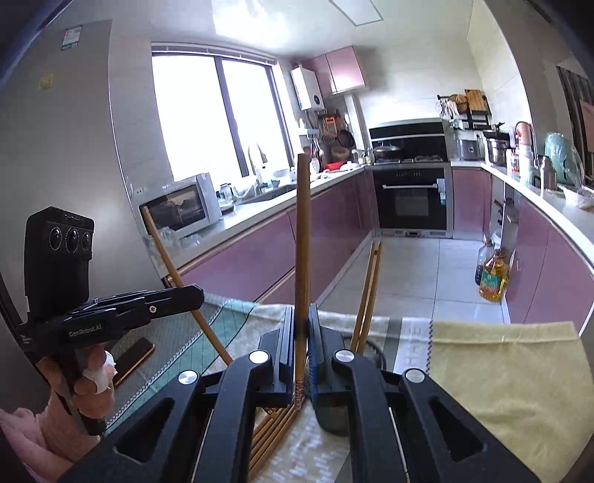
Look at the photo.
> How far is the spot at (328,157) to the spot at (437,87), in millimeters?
Roughly 1628 millimeters.
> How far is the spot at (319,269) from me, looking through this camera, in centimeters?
Close to 154.4 centimeters.
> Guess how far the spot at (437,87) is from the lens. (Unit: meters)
Roughly 1.651 meters from the viewpoint.
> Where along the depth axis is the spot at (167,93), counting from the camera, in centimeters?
Around 109.0 centimeters.
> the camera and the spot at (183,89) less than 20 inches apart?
no
